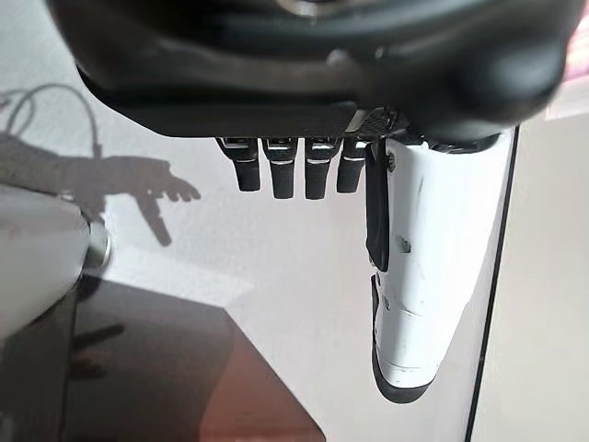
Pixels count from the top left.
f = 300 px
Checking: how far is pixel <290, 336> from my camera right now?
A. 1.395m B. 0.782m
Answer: B.
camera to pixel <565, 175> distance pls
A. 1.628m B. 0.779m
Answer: A.
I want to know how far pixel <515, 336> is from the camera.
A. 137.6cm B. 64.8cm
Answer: A.
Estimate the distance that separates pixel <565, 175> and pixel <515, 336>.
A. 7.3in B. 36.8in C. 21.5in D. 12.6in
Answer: B.
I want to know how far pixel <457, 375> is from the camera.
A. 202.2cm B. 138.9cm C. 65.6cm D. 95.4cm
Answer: B.
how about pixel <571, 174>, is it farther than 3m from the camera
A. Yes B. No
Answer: B.
